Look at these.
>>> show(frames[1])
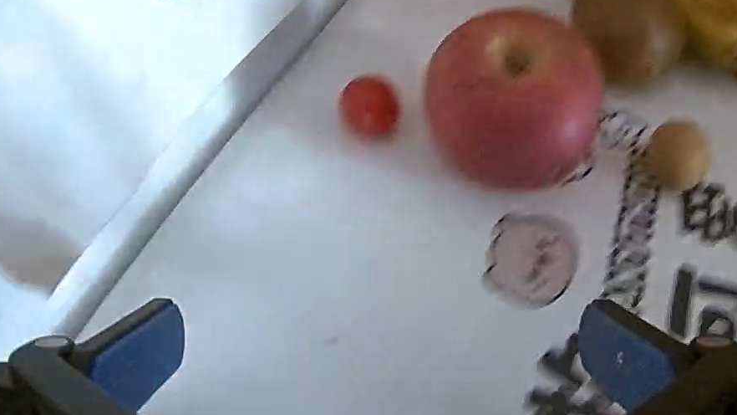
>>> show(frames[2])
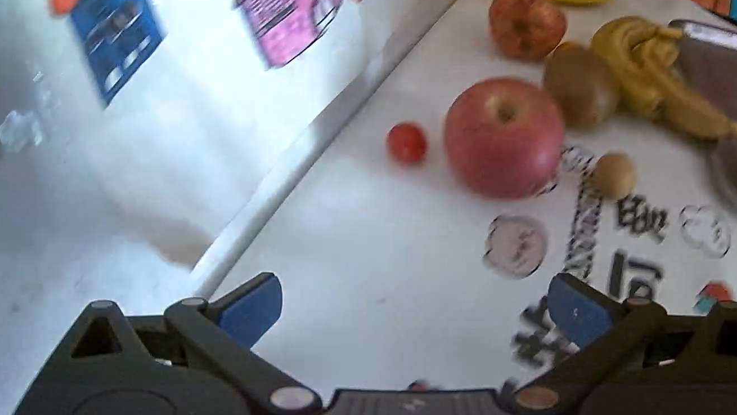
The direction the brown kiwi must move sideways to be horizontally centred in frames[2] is left.
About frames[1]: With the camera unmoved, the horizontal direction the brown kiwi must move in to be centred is left.
